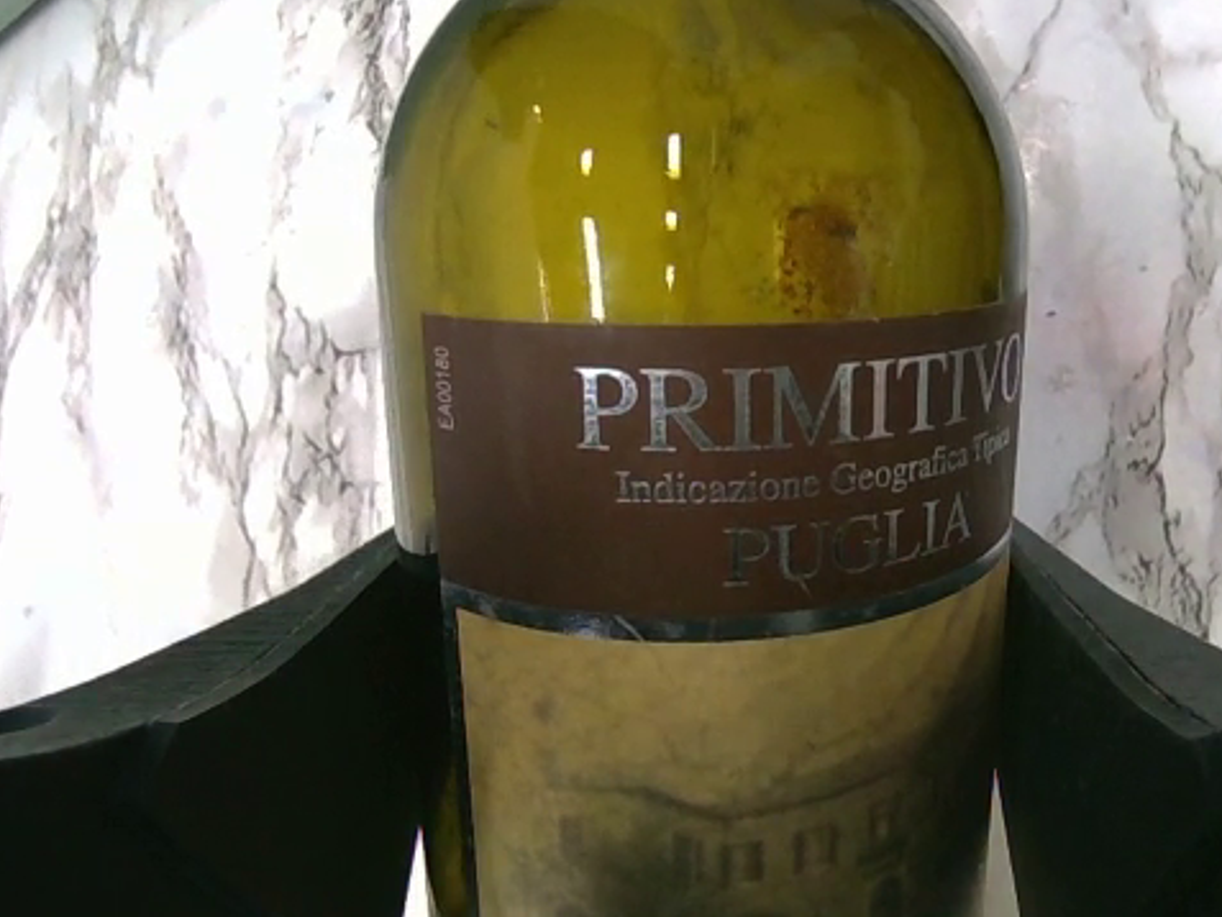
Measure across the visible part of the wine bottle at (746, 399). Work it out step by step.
Actual size ≈ 6.5 cm
Opposite edges: (390, 399), (1018, 399)
Size in the image = 1018 - 390 = 628 px
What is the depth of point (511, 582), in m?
0.09
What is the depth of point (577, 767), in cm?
9.4
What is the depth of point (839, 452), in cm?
9.0
